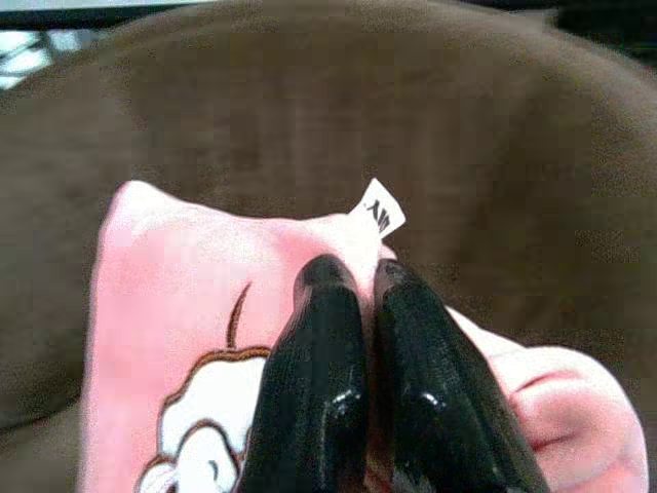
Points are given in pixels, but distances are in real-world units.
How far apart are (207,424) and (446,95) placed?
37.5cm

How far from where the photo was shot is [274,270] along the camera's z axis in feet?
0.385

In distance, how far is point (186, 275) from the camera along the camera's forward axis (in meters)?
0.128

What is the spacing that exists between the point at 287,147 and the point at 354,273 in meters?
0.364

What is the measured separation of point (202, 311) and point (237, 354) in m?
0.019

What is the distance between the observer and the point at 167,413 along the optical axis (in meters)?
0.109

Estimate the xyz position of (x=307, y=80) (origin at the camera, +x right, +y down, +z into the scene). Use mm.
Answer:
(-22, -166, 423)

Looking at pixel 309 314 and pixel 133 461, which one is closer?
pixel 309 314

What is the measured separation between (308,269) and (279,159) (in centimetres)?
37.0

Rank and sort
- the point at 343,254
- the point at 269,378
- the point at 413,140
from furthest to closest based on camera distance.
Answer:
the point at 413,140
the point at 343,254
the point at 269,378

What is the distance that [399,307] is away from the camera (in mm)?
72

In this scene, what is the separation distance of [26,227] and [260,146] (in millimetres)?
249

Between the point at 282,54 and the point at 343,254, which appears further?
the point at 282,54

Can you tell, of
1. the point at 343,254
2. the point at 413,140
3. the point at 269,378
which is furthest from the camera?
the point at 413,140

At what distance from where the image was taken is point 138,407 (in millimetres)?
122

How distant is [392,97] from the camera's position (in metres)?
0.409

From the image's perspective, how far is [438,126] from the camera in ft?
1.317

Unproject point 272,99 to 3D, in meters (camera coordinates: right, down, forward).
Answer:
(-0.059, -0.150, 0.432)

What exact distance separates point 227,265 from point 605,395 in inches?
3.81

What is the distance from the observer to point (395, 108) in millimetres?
410

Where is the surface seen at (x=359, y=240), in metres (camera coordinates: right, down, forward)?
(0.008, -0.001, 0.107)

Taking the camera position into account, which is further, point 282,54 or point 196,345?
point 282,54

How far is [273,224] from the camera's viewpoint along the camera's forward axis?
5.07 inches
